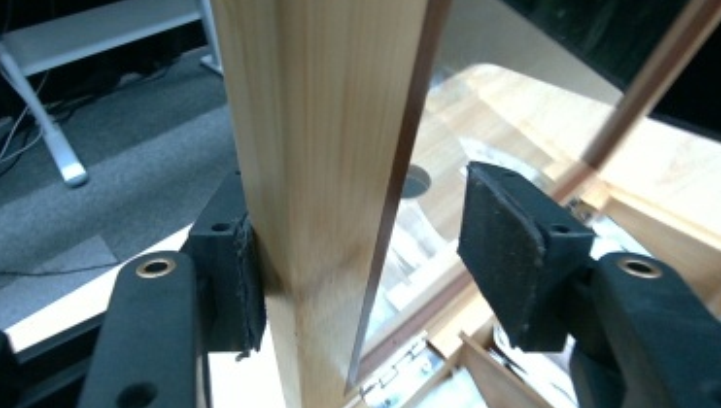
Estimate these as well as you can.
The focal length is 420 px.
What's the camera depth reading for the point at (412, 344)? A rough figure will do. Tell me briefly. About 19 cm.
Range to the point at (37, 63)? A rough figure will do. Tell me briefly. Around 143 cm.
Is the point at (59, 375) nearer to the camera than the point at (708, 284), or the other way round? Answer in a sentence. That would be the point at (59, 375).
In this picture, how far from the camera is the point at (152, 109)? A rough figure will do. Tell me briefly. Estimated at 173 cm.
